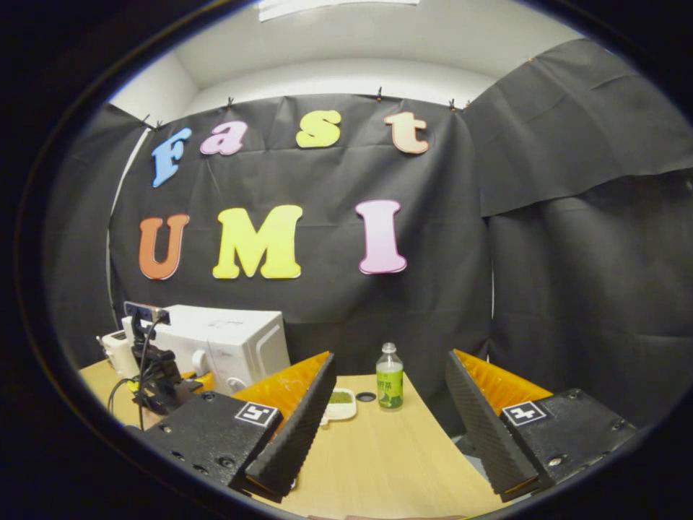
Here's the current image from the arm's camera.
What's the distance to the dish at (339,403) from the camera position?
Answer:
486 millimetres.
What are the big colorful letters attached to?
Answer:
They are attached to the black cloth hanging at the back.
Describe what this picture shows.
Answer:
A fisheye view shows two gripper jaws over a wooden table with a clear bottle, a small dish and a white microwave, in front of a black curtain with colorful letters spelling "Fast UMI".
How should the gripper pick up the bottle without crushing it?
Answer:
Close the jaws gently around the middle of its body and lift it straight up, keeping it upright.
